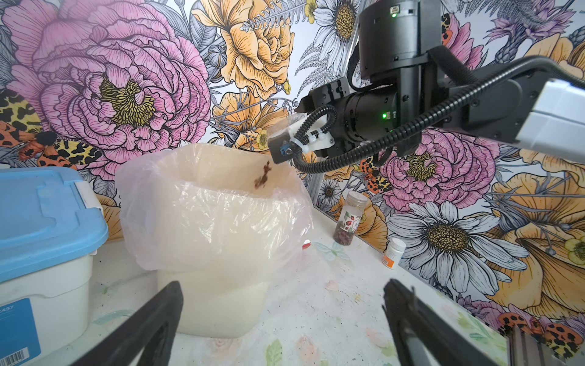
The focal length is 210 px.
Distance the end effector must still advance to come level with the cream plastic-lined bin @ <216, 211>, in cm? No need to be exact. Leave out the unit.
13
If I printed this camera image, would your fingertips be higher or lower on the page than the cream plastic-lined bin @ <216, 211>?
lower
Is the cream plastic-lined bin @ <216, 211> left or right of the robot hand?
left
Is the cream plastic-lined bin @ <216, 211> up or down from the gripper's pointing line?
down
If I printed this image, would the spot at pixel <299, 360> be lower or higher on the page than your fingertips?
lower
